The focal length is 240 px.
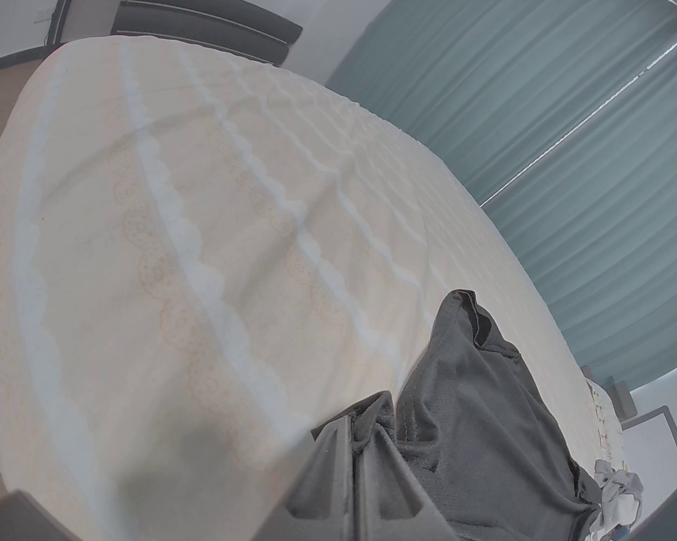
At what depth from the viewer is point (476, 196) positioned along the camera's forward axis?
138.4 cm

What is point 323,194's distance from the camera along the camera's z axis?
8.10 inches

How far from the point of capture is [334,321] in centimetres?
13.7

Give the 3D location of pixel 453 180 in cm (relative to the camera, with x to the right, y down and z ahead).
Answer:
(49.7, -40.9, 97.7)

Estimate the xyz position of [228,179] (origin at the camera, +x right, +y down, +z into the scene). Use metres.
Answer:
(-0.074, -0.062, 0.153)

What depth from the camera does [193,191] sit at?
13.1 cm

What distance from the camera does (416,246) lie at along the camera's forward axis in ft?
0.847

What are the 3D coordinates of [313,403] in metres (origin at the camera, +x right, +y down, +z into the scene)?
(-0.012, 0.061, 0.101)

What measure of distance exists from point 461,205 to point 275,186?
26.56 inches

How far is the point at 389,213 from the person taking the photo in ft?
0.876

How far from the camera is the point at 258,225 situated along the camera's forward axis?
144mm

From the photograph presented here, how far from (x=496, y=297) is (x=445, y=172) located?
768 millimetres

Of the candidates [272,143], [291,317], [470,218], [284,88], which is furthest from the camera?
[470,218]

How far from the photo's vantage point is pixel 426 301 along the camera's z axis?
20.6cm

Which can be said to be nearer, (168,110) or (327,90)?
(168,110)

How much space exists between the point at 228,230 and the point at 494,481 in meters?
0.262

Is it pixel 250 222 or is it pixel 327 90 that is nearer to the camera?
pixel 250 222

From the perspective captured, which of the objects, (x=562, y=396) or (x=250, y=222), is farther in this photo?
(x=562, y=396)

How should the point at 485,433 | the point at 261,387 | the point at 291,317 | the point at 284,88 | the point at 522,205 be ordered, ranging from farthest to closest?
1. the point at 522,205
2. the point at 284,88
3. the point at 485,433
4. the point at 291,317
5. the point at 261,387

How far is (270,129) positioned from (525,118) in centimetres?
163.3

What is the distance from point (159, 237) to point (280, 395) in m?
0.095

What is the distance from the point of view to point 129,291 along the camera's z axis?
0.272ft

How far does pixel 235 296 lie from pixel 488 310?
0.326 metres
